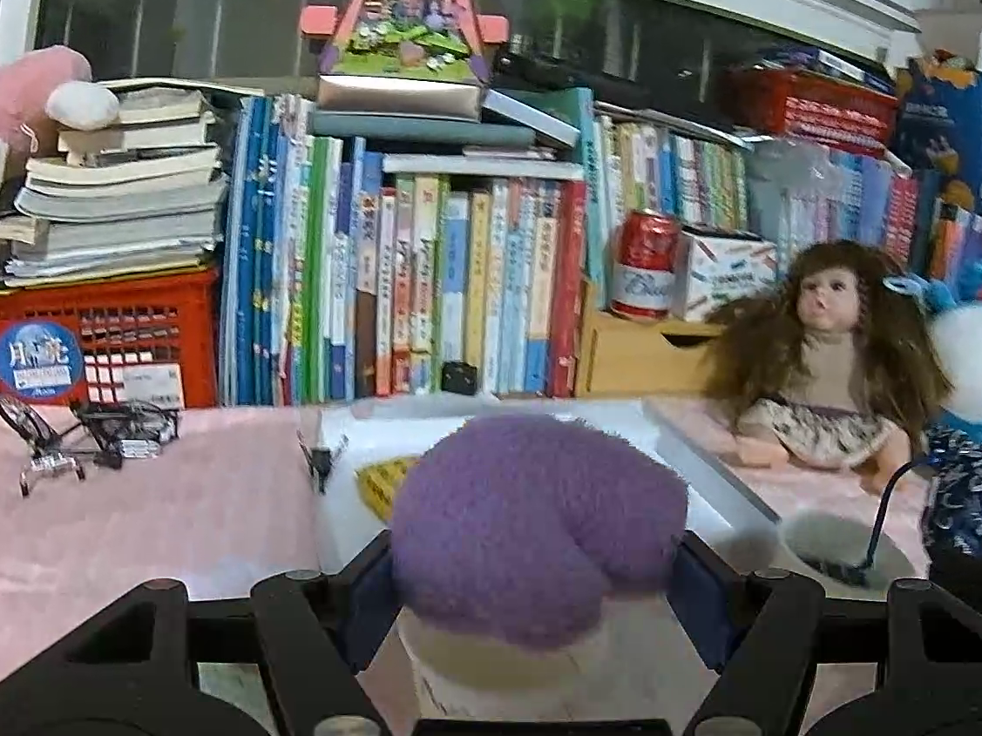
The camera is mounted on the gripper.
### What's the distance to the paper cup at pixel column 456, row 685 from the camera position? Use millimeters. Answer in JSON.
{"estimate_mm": 195}

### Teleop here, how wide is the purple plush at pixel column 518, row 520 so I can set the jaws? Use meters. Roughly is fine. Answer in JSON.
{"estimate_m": 0.06}

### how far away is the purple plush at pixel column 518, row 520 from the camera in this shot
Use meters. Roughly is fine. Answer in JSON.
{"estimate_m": 0.13}

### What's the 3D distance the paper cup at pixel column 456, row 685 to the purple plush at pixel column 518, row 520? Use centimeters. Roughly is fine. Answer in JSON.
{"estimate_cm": 10}

